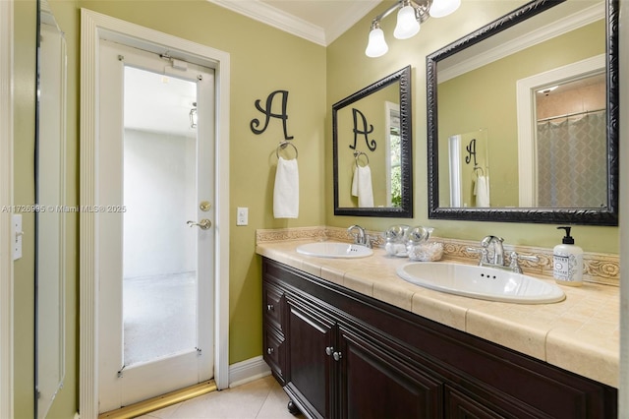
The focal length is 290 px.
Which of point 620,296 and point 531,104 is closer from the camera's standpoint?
point 620,296

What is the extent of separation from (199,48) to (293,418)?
7.10 feet

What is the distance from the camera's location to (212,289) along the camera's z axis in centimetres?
183

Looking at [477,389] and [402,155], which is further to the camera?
[402,155]

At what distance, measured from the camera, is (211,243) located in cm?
183

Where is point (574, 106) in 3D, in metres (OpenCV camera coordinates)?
(0.94, -0.37, 1.03)

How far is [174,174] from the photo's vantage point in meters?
1.74

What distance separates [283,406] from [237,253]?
92cm

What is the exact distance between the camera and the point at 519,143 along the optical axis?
3.85 ft

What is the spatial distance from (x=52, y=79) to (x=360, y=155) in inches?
62.0

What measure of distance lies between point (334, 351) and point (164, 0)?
2.06m

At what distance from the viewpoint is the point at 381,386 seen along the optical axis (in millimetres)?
1002

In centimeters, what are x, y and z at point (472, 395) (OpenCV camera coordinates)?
(41, 49, 75)

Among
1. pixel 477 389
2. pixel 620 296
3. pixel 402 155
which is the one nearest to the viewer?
pixel 620 296

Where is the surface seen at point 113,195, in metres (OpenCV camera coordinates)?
(-1.09, -0.08, 1.55)

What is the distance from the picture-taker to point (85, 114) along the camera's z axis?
1405 mm

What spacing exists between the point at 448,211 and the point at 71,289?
1.84 metres

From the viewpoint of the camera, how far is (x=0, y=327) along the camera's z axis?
2.27 feet

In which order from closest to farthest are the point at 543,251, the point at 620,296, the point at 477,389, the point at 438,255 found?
the point at 620,296
the point at 477,389
the point at 543,251
the point at 438,255

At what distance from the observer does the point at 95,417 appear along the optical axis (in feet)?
4.79

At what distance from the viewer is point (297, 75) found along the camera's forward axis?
6.91ft

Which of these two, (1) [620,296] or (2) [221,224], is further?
(2) [221,224]

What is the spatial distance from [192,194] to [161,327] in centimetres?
82
